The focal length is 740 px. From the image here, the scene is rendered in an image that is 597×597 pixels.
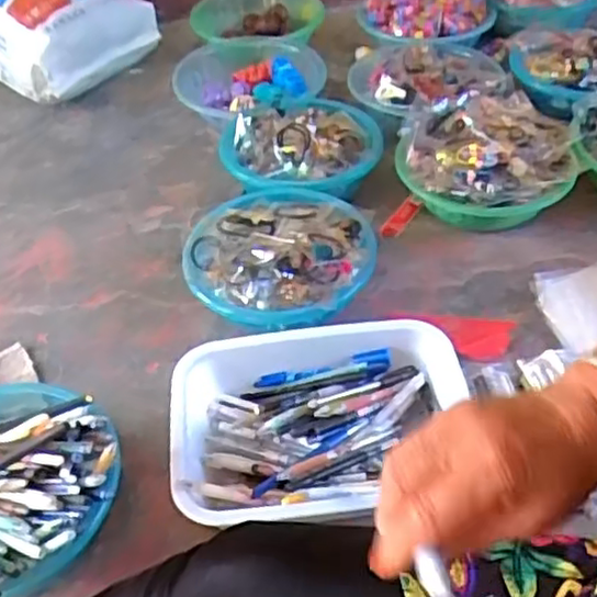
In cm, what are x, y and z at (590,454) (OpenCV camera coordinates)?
(14.2, 7.6, 35.4)

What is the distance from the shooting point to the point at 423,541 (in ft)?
1.106

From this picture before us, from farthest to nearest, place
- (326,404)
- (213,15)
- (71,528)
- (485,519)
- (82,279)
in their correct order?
(213,15)
(82,279)
(326,404)
(71,528)
(485,519)

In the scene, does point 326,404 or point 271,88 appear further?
point 271,88

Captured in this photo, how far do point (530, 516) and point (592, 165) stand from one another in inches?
29.96

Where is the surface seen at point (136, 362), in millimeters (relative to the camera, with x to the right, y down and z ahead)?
(-191, 76, 885)

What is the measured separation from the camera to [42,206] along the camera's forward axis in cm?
111.9

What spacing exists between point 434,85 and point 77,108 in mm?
632

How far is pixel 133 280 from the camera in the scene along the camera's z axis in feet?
3.245

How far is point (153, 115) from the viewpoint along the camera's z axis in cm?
130.6

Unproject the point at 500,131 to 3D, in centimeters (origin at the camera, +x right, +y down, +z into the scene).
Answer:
(26.4, -21.8, 96.1)

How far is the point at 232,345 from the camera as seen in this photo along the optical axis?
78.6 centimetres

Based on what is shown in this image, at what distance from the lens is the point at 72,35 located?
131.1 centimetres

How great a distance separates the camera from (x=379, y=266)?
3.152 feet

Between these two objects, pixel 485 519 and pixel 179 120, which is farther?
pixel 179 120

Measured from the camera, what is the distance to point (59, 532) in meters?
0.636

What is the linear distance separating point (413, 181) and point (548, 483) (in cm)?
69.1

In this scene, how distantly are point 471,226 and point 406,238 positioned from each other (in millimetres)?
88

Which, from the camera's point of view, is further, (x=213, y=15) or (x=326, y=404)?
(x=213, y=15)

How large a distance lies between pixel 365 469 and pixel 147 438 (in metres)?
0.248

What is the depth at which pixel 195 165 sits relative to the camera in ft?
3.859

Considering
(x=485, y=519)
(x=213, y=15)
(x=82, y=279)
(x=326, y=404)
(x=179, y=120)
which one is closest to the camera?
(x=485, y=519)

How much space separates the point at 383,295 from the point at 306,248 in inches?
5.49
